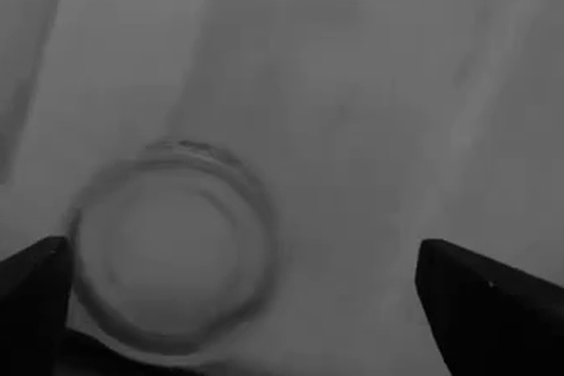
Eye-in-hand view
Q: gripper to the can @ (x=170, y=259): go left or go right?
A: Left for the can @ (x=170, y=259).
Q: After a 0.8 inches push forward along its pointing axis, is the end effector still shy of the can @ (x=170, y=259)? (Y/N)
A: Y
